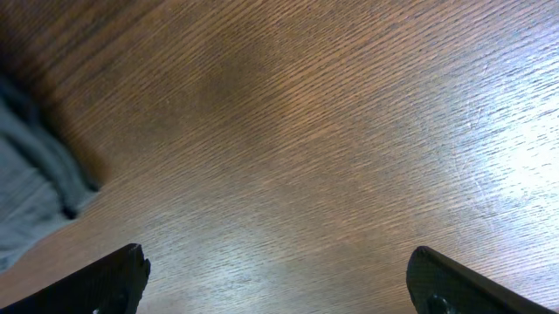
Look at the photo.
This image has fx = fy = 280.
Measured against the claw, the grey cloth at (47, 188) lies left.
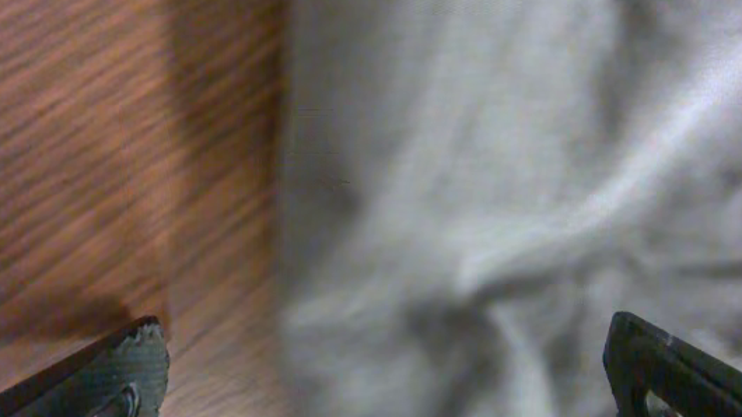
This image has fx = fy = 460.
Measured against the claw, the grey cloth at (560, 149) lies right.
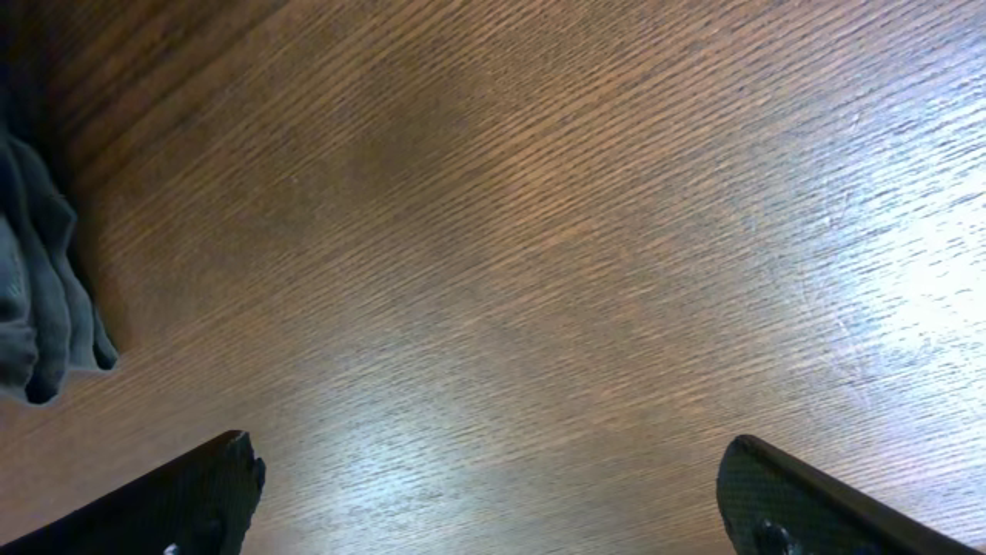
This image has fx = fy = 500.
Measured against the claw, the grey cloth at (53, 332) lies left.
